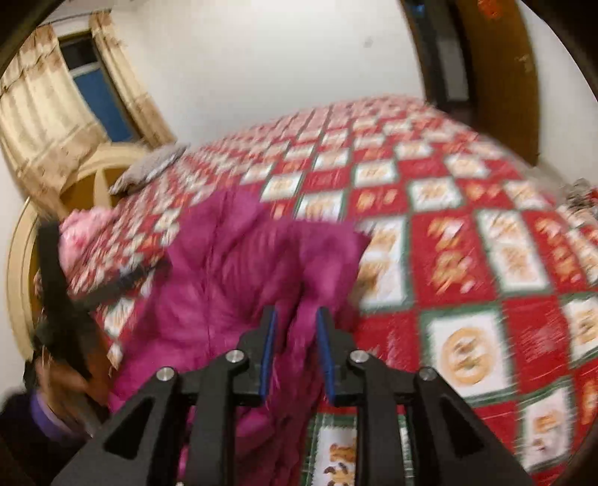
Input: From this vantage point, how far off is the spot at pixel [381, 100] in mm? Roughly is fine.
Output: About 958 mm from the camera.
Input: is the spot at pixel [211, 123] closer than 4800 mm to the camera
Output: yes
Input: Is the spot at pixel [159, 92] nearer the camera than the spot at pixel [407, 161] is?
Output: no
